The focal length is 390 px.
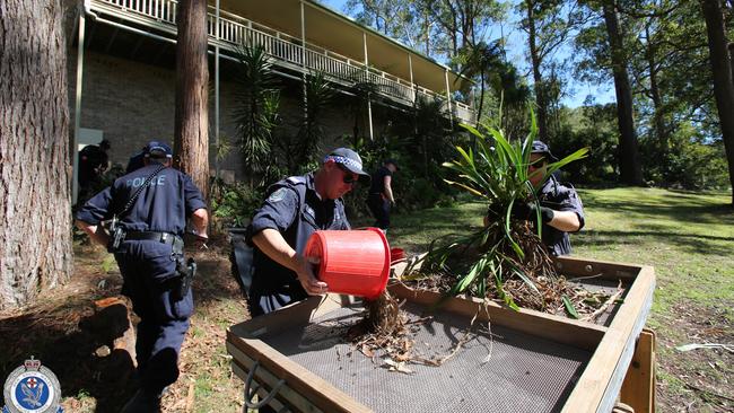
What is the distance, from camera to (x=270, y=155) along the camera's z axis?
1053cm

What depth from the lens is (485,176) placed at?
2.27m

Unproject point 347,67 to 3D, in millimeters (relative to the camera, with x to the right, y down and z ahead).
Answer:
(-761, -5369, 14945)

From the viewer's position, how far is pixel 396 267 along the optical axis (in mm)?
2254

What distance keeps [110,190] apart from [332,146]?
1286cm

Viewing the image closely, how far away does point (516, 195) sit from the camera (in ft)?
6.77

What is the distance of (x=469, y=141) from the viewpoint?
16.0 m

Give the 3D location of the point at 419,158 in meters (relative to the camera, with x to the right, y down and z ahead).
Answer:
(2.08, -1.90, 15.34)

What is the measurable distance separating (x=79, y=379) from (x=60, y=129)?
2221mm

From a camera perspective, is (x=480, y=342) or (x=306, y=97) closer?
(x=480, y=342)

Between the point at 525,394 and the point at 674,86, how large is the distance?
2880cm

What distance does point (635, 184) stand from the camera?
20453 millimetres

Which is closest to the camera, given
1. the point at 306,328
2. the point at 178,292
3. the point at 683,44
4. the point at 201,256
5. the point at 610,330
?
the point at 610,330

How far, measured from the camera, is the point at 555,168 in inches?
82.7

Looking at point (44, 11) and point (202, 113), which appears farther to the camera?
point (202, 113)

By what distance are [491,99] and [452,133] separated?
2079cm

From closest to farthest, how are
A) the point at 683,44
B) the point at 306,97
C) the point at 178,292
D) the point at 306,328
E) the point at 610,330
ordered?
the point at 610,330 < the point at 306,328 < the point at 178,292 < the point at 306,97 < the point at 683,44

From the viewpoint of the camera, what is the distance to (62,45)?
12.2 feet

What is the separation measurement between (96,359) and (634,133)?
24155 mm

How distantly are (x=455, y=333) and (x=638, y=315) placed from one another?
0.76m

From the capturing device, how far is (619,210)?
40.5 ft

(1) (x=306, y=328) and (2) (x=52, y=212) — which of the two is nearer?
(1) (x=306, y=328)

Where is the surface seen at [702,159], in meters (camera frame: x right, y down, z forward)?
(22.33, -3.11, 25.80)
